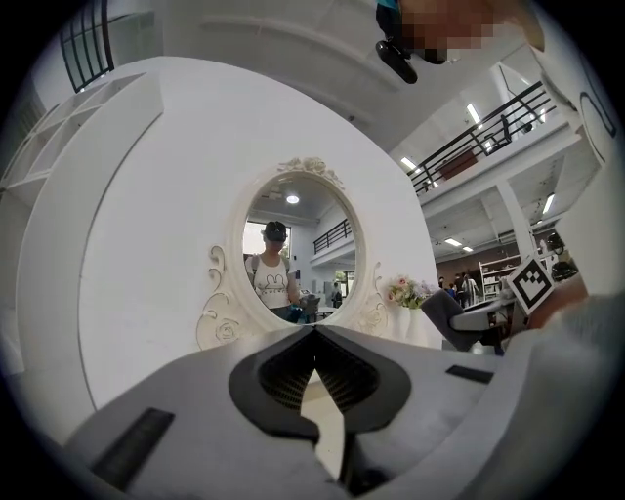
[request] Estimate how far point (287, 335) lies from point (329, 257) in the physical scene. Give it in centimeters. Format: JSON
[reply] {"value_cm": 49.5}
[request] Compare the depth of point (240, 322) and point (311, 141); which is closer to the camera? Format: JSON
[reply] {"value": "point (240, 322)"}
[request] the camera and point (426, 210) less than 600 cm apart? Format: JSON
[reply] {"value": true}
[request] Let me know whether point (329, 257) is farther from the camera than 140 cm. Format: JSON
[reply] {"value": false}
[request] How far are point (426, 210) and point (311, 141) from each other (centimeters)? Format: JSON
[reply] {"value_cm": 324.0}
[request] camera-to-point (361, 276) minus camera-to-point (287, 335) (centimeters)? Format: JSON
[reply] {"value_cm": 47.4}
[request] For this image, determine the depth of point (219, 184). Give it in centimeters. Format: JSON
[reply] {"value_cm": 44.4}
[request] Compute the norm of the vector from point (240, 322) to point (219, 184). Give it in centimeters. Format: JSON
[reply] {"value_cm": 46.1}
